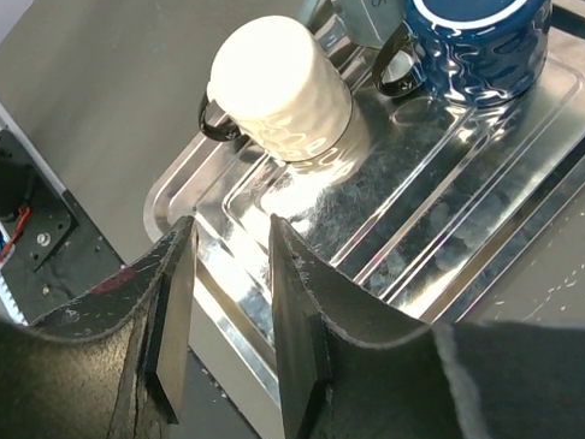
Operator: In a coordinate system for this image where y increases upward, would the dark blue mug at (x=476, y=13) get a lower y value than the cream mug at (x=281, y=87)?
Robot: No
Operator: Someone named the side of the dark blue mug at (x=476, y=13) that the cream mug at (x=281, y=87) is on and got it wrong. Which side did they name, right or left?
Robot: Right
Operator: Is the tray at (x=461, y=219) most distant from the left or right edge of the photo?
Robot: Left
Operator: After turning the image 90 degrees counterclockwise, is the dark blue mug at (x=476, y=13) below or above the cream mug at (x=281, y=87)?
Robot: Above
